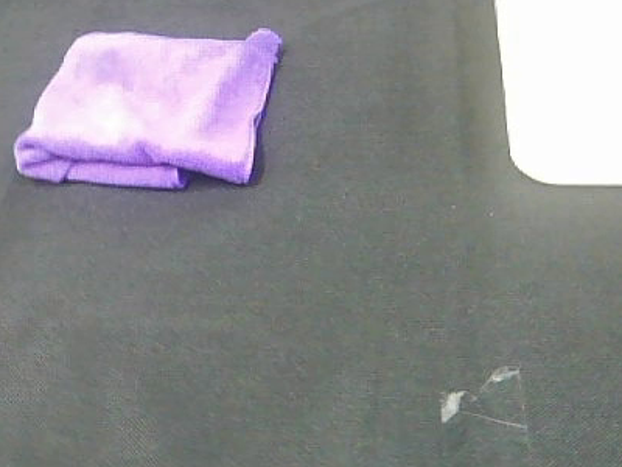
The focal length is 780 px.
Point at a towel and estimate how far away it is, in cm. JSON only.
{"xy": [140, 109], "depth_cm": 57.8}
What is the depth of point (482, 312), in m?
0.457
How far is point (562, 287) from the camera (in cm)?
46.3
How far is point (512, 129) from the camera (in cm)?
54.3
